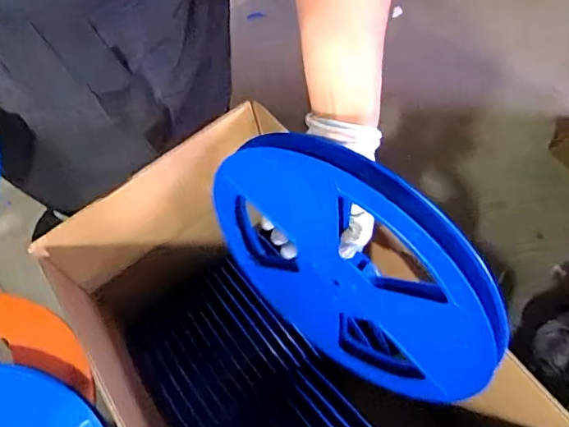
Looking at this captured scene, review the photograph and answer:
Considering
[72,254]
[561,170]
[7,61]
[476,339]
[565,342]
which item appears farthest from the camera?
[561,170]

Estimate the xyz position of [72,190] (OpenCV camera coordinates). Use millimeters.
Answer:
(-269, -29, 665)

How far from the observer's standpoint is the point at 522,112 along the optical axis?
130.9 centimetres

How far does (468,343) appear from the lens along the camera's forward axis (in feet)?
1.439

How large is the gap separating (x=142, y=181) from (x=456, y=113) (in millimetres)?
958

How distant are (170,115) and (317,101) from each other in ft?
0.523

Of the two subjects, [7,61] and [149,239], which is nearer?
[7,61]

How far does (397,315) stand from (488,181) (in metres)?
0.929

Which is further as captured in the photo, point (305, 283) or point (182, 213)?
point (182, 213)

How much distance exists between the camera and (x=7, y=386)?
0.570 m

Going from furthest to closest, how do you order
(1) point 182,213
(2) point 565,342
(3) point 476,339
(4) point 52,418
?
(2) point 565,342
(1) point 182,213
(4) point 52,418
(3) point 476,339

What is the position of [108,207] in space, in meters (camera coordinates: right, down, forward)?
(-0.233, -0.008, 0.693)

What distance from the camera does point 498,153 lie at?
1.316m

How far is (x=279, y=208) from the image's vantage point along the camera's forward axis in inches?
20.01

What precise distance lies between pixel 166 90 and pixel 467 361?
0.367m

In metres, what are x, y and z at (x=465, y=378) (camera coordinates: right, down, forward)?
(0.164, 0.149, 0.473)

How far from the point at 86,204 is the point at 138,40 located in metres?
0.328

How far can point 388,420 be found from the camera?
2.298 feet

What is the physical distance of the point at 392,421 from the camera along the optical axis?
27.51 inches

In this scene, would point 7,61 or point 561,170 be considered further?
point 561,170

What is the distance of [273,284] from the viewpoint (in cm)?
62.3

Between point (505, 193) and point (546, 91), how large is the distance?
27.9 centimetres

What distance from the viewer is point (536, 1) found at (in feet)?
5.257
